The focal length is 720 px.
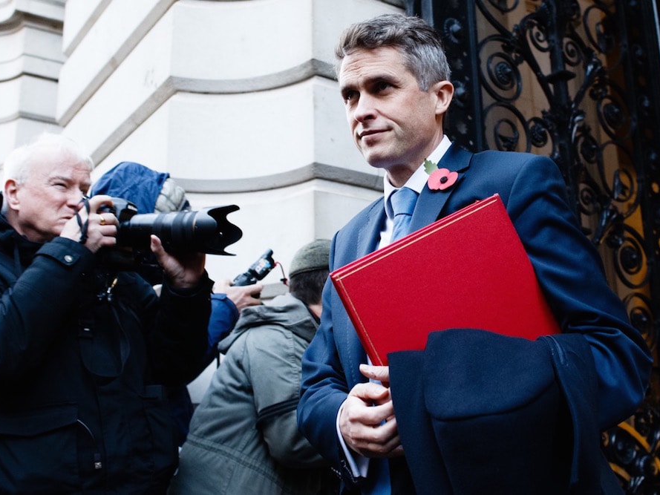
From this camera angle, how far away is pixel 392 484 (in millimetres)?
1461

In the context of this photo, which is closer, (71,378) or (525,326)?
(525,326)

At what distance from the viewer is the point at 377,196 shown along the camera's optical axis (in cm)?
350

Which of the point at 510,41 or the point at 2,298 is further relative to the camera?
the point at 510,41

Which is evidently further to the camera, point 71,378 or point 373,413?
point 71,378

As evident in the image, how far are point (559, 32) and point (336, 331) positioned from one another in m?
3.02

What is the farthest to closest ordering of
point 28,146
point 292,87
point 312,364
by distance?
1. point 292,87
2. point 28,146
3. point 312,364

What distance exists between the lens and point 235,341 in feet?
8.51

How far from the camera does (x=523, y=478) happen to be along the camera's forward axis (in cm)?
118

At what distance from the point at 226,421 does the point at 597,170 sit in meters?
2.96

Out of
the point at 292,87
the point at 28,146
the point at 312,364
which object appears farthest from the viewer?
the point at 292,87

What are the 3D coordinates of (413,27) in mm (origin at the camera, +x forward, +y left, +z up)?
(1764, -206, 541)

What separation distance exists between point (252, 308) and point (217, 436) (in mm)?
469

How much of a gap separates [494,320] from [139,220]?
1.29 m

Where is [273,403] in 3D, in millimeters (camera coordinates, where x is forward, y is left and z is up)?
(2364, 186, -515)

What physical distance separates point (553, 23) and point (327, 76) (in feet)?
4.82

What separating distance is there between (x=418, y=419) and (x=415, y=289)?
249 mm

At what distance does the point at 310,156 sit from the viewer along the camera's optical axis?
3310 mm

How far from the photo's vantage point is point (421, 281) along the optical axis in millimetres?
1380

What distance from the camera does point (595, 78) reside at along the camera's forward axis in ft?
13.9

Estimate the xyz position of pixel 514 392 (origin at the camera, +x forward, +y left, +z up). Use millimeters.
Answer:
(1192, -306, -240)

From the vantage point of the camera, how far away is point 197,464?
245cm

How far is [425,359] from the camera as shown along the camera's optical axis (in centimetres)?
129
